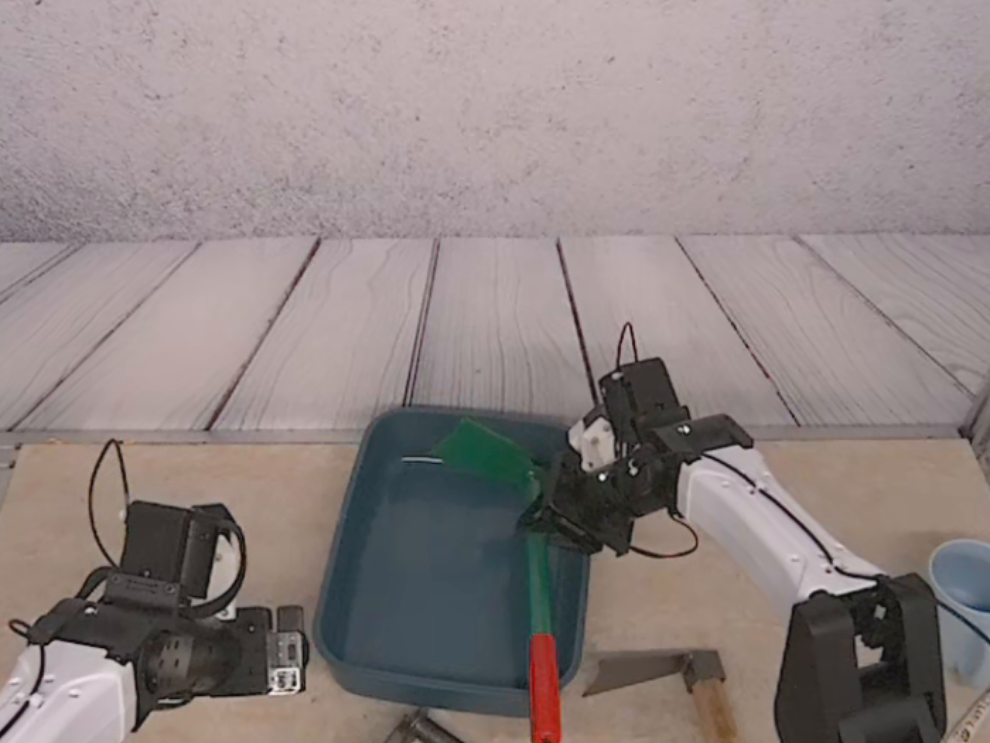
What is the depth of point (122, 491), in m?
0.706
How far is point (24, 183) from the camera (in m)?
1.032
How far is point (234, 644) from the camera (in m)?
0.792
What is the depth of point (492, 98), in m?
0.969
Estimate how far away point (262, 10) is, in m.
0.913
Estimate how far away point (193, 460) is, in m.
1.233
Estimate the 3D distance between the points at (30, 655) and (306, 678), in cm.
24.8
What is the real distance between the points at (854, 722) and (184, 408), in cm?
82.7
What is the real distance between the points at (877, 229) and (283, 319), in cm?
61.7
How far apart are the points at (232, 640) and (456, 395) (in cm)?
53.2
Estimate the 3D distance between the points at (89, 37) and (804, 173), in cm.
67.0
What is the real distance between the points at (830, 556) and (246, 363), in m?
0.695
